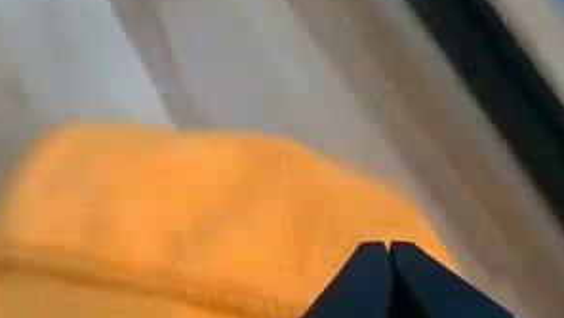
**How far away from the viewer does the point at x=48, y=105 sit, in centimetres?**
~24.1 centimetres

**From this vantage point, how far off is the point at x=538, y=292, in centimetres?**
~19.6 centimetres

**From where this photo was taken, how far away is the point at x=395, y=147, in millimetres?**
~215 millimetres

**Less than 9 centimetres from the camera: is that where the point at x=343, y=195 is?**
No

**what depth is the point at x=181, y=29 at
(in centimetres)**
~23.9 centimetres

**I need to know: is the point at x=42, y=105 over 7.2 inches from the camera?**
Yes

